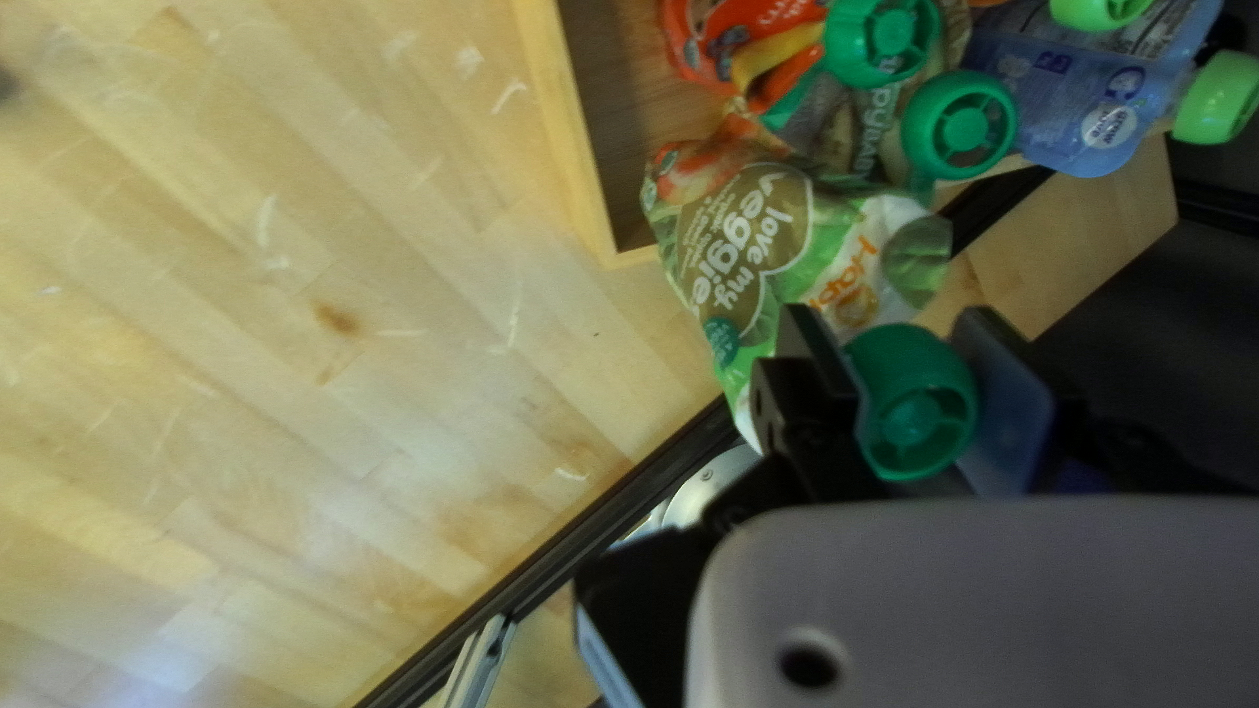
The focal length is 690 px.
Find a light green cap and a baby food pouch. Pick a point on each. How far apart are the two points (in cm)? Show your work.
Light green cap: pixel (1214, 99), depth ~ 24.7 cm
Baby food pouch: pixel (747, 248), depth ~ 20.0 cm
Gap across the image ~ 18.7 cm
Depth gap = 24.7 - 20.0 = 4.7 cm
Straight-line distance = sqrt(gap across the image**2 + depth gap**2) = sqrt(18.7**2 + 4.7**2) = 19.3 cm
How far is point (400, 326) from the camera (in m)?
0.35
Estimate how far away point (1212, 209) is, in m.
0.64
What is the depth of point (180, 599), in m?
0.38
